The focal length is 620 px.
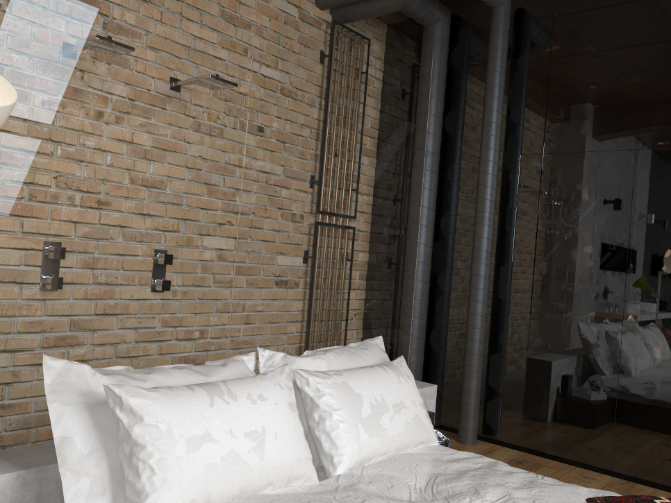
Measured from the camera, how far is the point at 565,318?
13.1 ft

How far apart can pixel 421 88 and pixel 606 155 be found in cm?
129

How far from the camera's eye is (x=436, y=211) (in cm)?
467

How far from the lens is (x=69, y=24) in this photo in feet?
6.67

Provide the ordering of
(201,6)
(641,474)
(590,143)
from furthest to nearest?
(590,143) → (641,474) → (201,6)

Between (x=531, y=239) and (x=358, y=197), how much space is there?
1547mm

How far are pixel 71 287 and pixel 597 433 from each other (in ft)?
10.6

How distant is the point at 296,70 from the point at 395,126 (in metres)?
0.82

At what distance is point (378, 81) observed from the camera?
3320mm

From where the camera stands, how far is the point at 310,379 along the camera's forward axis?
2348mm

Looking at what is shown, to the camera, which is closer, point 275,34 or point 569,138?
point 275,34

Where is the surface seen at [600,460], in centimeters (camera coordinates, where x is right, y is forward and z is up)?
(164, 380, -130)

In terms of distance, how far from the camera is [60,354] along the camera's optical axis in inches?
81.6

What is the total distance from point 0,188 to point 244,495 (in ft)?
3.94

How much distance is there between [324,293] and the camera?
308 centimetres

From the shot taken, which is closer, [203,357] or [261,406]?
[261,406]

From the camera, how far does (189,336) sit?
2.47m

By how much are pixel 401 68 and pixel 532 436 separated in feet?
8.30

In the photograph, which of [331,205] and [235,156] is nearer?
[235,156]

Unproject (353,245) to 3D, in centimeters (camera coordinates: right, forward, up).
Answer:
(9, 323, 3)

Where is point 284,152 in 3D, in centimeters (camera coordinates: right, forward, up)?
(-23, 281, 45)

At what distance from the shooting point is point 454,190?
4581 millimetres

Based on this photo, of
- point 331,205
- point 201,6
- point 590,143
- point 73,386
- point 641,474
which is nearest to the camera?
point 73,386
